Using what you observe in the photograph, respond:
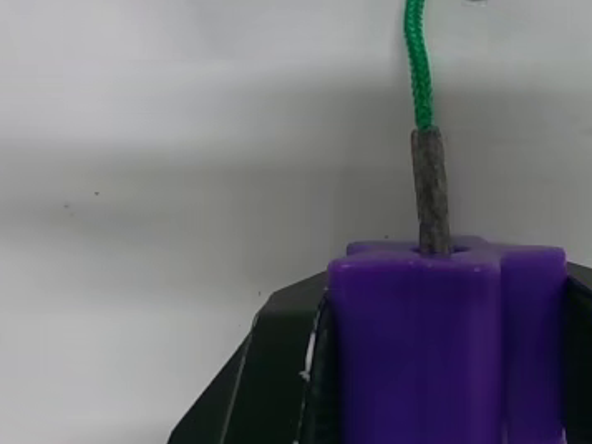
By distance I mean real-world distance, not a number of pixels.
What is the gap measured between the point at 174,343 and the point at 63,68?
0.04 metres

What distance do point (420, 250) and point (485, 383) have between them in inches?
0.90

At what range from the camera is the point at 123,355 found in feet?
0.34

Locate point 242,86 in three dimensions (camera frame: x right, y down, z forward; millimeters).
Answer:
(-8, -21, 103)

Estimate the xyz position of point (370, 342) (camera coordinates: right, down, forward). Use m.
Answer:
(0.009, 0.015, 0.081)

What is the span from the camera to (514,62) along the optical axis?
0.10 meters

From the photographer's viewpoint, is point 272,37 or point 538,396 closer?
point 538,396

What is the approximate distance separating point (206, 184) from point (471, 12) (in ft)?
0.16

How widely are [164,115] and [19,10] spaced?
0.085 ft

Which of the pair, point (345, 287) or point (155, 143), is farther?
point (155, 143)

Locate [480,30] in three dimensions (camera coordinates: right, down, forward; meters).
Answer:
(0.029, -0.031, 0.102)

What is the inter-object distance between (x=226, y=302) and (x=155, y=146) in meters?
0.03

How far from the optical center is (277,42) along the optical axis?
0.10 m

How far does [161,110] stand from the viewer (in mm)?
103

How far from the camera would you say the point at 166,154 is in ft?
0.34

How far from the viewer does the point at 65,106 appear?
0.10 meters

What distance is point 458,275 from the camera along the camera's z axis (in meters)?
0.08

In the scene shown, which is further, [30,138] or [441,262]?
[30,138]

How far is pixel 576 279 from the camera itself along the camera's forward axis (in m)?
0.08

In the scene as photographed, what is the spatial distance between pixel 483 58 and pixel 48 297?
3.05 inches

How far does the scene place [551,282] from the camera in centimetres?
8.1
